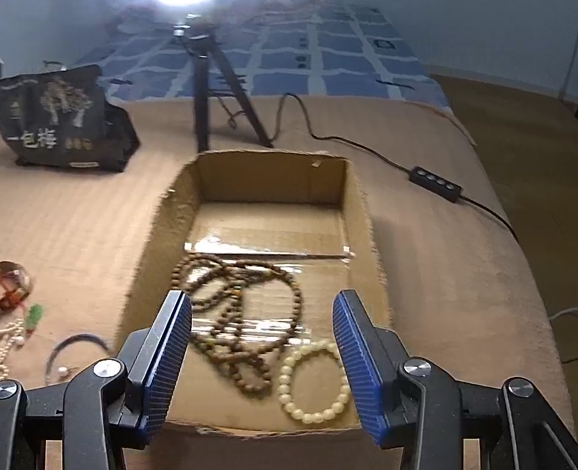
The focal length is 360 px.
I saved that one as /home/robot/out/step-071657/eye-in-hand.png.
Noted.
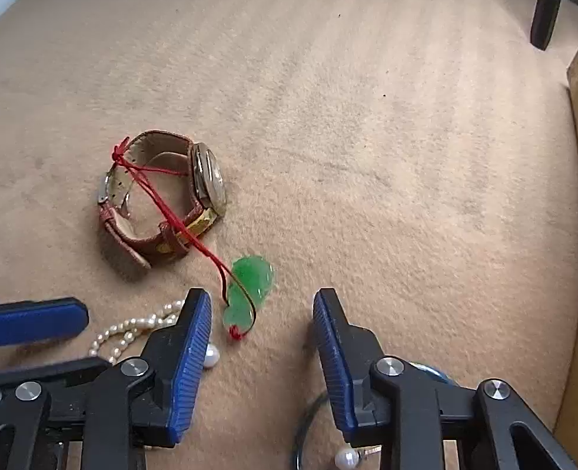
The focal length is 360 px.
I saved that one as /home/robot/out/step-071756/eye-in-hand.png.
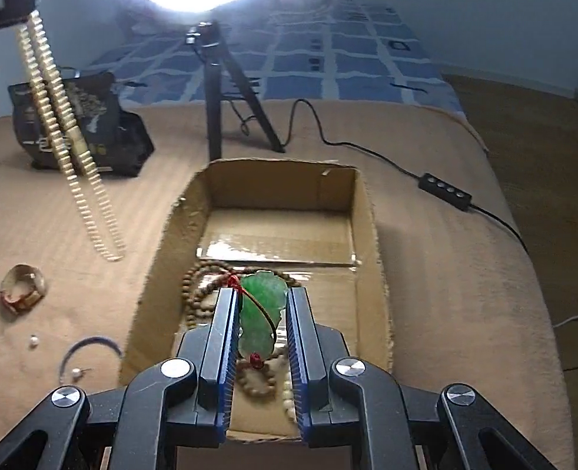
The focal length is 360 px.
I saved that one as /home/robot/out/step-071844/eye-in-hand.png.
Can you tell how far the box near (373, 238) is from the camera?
The scene depth at the box near (373, 238) is 294 mm.
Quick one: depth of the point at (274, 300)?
The range from the camera to the point at (274, 300) is 123 mm.
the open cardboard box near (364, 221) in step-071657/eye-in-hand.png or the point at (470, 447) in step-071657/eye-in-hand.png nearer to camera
The open cardboard box near (364, 221) in step-071657/eye-in-hand.png and the point at (470, 447) in step-071657/eye-in-hand.png differ in depth, and the closer of them is the point at (470, 447) in step-071657/eye-in-hand.png.
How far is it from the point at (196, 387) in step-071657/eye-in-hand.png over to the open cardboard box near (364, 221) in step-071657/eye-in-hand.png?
The distance from the point at (196, 387) in step-071657/eye-in-hand.png to the open cardboard box near (364, 221) in step-071657/eye-in-hand.png is 187 mm.
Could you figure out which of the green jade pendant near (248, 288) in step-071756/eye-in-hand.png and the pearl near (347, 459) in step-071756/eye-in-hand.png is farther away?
In terms of distance to the camera, between the green jade pendant near (248, 288) in step-071756/eye-in-hand.png and the pearl near (347, 459) in step-071756/eye-in-hand.png the larger belongs to the green jade pendant.
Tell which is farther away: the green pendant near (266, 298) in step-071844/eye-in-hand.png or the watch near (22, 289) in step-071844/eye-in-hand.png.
Ranking the green pendant near (266, 298) in step-071844/eye-in-hand.png and the watch near (22, 289) in step-071844/eye-in-hand.png by depth, the farther comes out as the watch.
